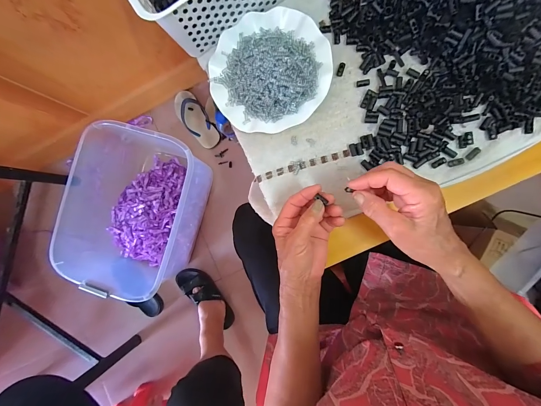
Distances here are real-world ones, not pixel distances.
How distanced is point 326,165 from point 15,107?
3.444 feet

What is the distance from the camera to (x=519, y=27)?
0.333 metres

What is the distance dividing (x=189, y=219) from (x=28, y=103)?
65.4cm

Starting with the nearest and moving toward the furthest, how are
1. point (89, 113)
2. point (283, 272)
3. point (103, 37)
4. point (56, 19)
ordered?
point (283, 272) < point (56, 19) < point (103, 37) < point (89, 113)

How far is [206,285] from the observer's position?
924 mm

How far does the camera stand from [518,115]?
1.145ft

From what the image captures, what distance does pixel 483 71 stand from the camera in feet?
1.140

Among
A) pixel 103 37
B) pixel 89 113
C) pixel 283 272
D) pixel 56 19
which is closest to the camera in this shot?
pixel 283 272

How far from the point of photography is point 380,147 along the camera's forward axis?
0.374 m

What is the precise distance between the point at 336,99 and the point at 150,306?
887 mm

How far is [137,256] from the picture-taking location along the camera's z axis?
0.902 m

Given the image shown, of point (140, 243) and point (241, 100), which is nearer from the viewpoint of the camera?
point (241, 100)

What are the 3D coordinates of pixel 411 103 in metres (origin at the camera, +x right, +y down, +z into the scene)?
(0.205, -0.143, 0.371)

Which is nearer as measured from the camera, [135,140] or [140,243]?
[140,243]

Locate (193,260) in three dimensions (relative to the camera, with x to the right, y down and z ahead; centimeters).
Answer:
(-27.6, 20.5, 92.1)

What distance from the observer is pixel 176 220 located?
687 millimetres

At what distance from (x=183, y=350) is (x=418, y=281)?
90.2cm

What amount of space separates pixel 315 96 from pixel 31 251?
3.851 feet

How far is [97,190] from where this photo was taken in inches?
38.32

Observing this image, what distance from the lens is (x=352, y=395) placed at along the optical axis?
27.5cm

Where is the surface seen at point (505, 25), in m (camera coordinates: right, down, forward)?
(0.304, -0.230, 0.332)

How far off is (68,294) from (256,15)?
1.225m

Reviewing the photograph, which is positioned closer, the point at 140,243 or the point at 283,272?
the point at 283,272
